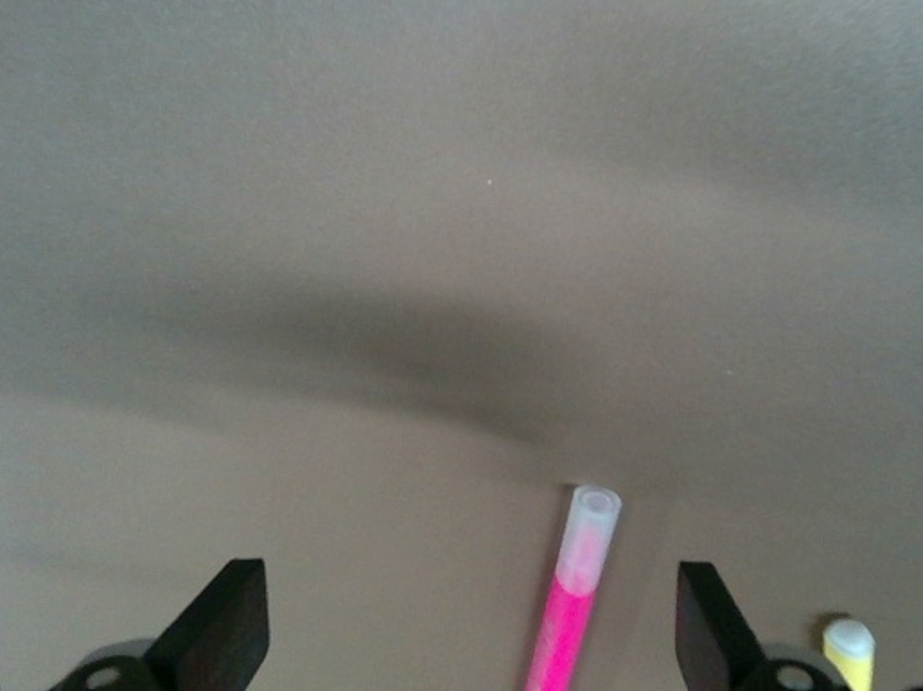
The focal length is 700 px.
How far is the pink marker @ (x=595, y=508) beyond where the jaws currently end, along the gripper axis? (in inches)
2.3 inches
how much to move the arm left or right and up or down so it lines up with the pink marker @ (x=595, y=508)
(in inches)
right: 1.4 inches and up: 0.2 inches
